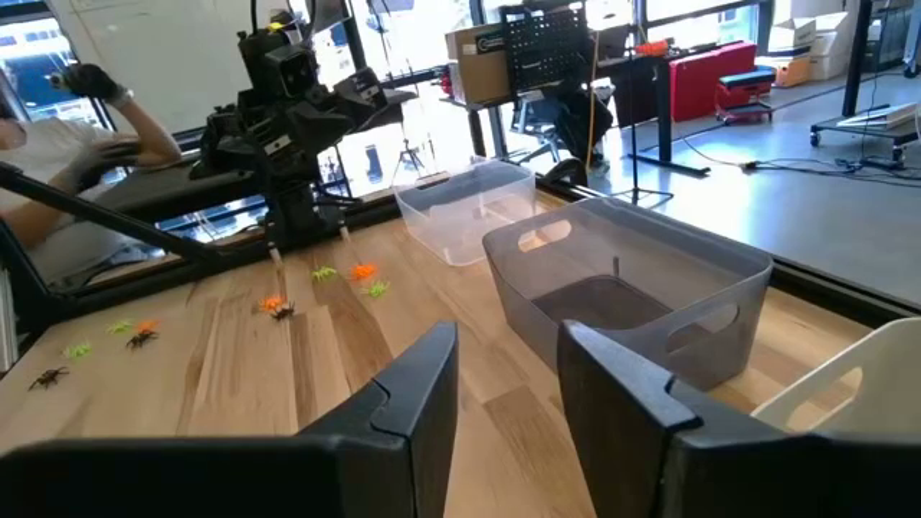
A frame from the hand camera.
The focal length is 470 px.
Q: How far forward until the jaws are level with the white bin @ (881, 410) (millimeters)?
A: Roughly 102 millimeters.
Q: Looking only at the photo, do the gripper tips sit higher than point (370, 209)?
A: No.
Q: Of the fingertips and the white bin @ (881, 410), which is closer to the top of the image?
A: The fingertips are nearer the top of the image than the white bin @ (881, 410).
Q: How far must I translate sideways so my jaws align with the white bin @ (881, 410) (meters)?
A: Should be 0.204 meters right.
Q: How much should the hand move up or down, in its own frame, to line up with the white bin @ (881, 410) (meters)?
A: Go 0.103 meters down.
